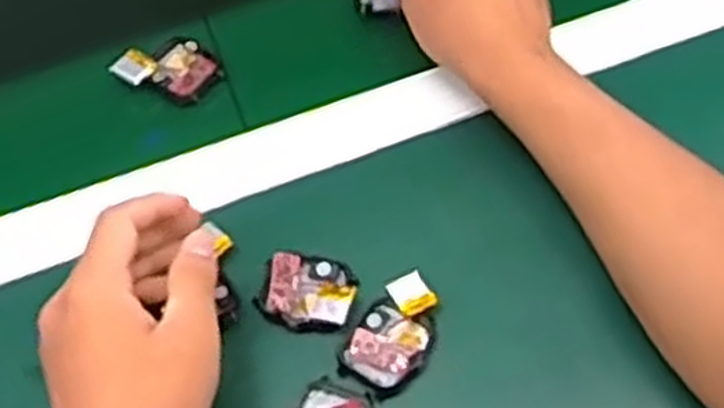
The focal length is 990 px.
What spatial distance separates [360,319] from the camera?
496 millimetres

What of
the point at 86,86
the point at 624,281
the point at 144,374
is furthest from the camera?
the point at 86,86

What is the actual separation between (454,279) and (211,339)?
128mm

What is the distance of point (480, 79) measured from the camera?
512mm

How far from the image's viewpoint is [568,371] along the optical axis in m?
0.473

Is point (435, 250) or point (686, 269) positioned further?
point (435, 250)

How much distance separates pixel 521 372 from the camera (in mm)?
477

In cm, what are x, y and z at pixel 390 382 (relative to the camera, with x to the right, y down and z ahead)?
(1.4, 8.6, 48.0)

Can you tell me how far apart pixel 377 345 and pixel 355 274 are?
42 mm

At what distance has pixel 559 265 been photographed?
49.1 cm

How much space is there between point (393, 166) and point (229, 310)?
11.5 cm

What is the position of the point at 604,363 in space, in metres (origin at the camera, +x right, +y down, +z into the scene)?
(0.116, 0.076, 0.472)

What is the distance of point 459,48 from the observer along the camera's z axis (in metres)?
0.517

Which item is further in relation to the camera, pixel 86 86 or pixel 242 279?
pixel 86 86

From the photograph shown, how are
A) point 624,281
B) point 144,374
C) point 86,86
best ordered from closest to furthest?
point 144,374 → point 624,281 → point 86,86

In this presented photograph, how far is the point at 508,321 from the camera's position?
48.6cm

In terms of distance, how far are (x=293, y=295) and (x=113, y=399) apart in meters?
0.113

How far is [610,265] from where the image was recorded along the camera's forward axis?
481 millimetres

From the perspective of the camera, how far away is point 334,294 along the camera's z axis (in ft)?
1.640

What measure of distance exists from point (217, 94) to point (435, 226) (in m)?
0.162

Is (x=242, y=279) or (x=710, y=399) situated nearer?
(x=710, y=399)

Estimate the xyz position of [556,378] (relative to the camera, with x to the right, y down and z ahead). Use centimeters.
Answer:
(9.3, 8.4, 47.3)

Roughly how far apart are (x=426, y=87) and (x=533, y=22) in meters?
0.070
